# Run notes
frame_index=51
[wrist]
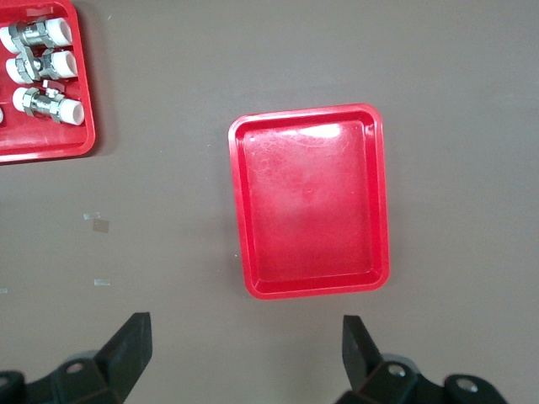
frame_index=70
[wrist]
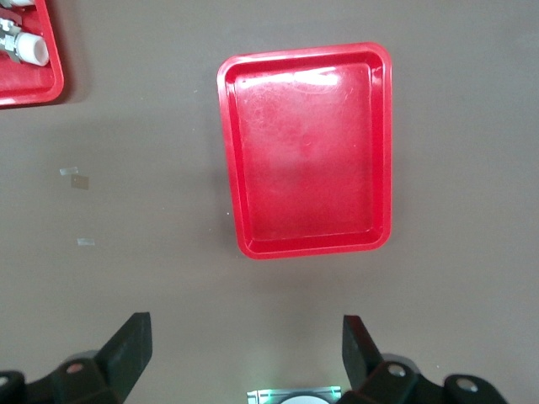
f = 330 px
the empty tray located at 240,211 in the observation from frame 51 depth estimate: 57 cm.
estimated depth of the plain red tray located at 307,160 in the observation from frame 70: 55 cm.
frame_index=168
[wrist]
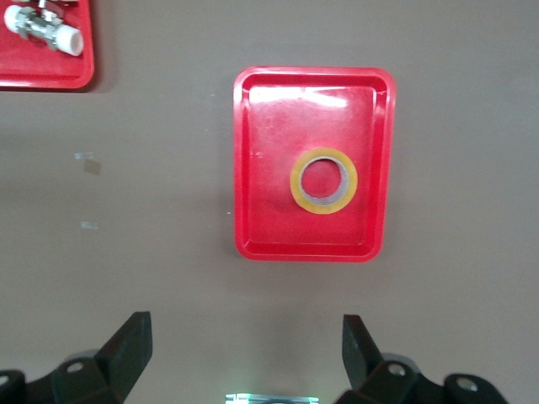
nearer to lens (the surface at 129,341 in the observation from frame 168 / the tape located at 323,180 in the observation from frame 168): The surface at 129,341 in the observation from frame 168.
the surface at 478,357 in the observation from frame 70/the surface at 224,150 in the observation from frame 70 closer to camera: The surface at 224,150 in the observation from frame 70.
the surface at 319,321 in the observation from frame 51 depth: 63 cm.
